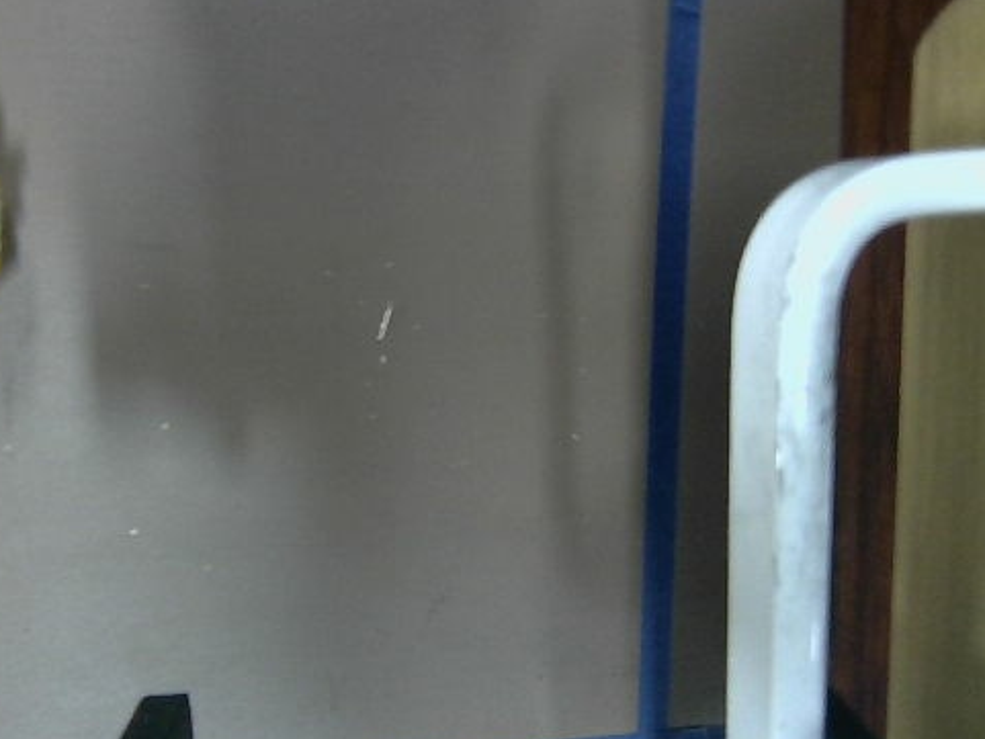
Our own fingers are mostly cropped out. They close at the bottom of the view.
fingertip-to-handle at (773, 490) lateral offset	0.042 m to the right
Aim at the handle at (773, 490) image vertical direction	Up
